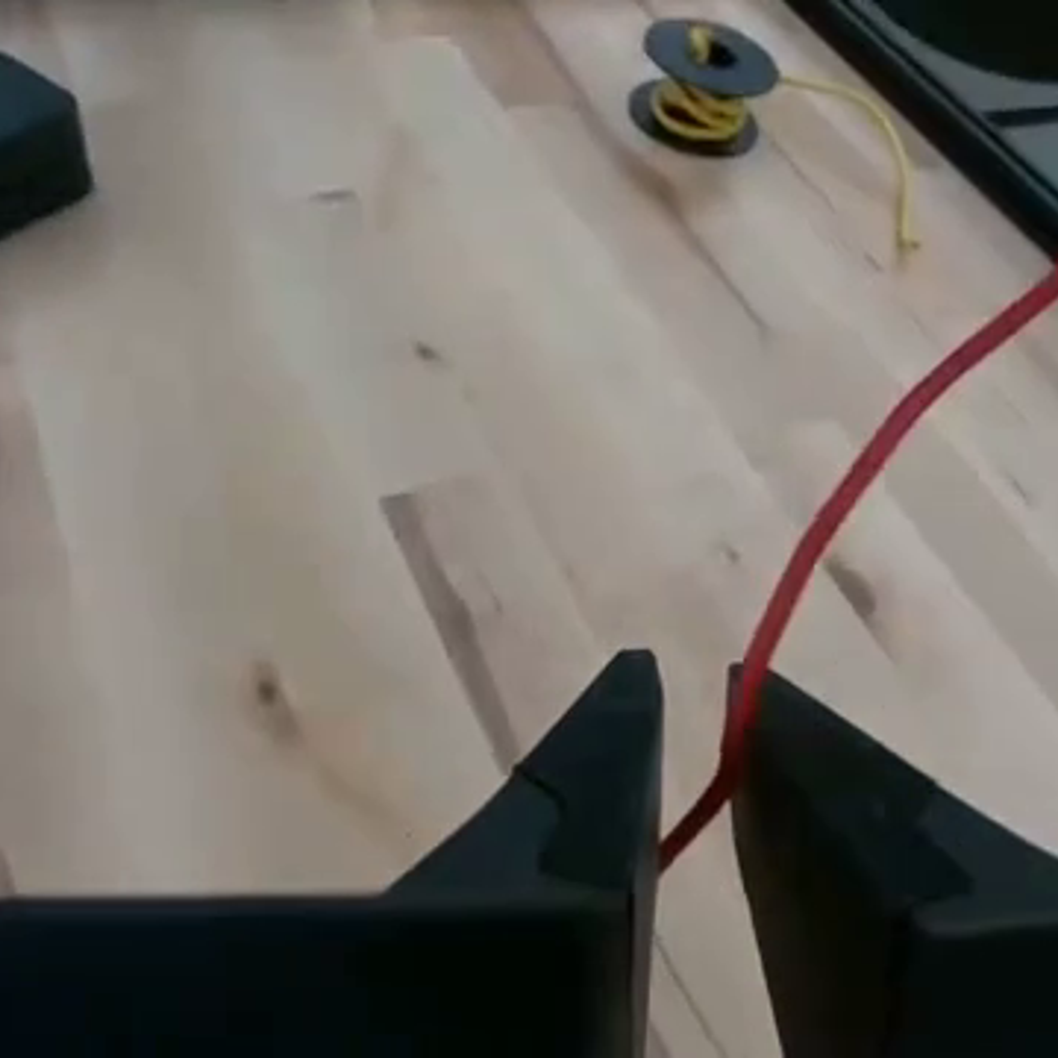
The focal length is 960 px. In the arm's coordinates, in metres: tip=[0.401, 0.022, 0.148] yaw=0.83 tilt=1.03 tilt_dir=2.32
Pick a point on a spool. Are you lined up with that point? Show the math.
Spool: at (715, 77)
Where the gripper would land if lowered vertically: (561, 1003)
Error right in the image ≈ 0.054 m
Error up in the image ≈ 0.395 m
Image right, in the arm's axes = (cos(yaw), sin(yaw)) = (cos(0.83), sin(0.83)) = (0.675, 0.738)
Image up, in the arm's axes = (-sin(yaw), cos(yaw)) = (-0.738, 0.675)
Move = error right × image right + error up × image up = 0.054 × (0.675, 0.738) + 0.395 × (-0.738, 0.675) = (-0.255, 0.306) m
Target = tip + move = (0.401, 0.022) + (-0.255, 0.306) = (0.146, 0.328) m
Length of the move = √((-0.255)² + 0.306²) = 0.398 m
Lined up (within 0.02 m)? 0.398 ≥ 0.02, so no
